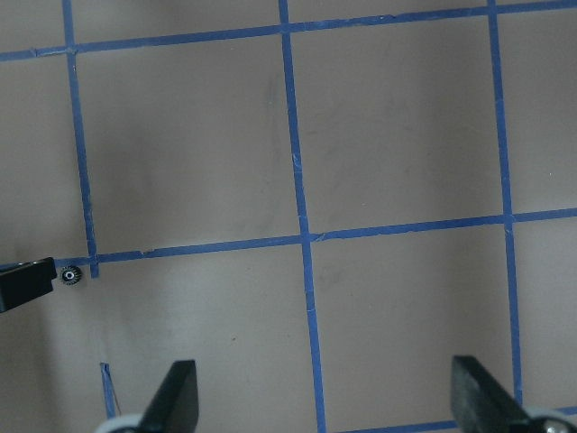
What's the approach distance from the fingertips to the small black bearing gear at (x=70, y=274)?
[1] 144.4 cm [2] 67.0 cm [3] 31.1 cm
[3]
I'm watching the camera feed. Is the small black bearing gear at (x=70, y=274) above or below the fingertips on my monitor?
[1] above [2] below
[1]
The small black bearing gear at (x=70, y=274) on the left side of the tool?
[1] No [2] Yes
[2]
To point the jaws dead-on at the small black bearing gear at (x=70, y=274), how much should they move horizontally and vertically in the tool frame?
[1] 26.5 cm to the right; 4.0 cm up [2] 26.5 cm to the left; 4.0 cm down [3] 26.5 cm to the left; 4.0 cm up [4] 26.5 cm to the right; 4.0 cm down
[2]
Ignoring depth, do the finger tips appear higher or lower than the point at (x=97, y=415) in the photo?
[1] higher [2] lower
[1]
